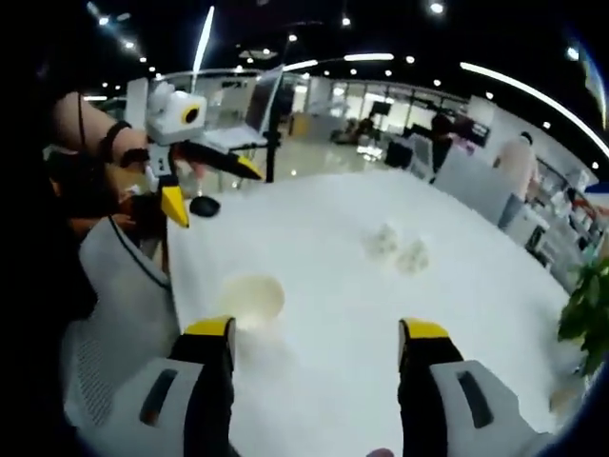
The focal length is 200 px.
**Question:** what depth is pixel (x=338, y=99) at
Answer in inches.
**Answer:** 183.4 in.

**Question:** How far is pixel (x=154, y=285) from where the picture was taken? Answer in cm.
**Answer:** 24.7 cm.

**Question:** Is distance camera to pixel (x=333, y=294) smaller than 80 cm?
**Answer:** Yep.

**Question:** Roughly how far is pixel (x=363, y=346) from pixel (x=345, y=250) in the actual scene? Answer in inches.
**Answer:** 8.5 in.

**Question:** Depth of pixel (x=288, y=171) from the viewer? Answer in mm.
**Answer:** 3115 mm.

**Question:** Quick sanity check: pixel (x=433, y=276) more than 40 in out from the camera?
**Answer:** Nope.

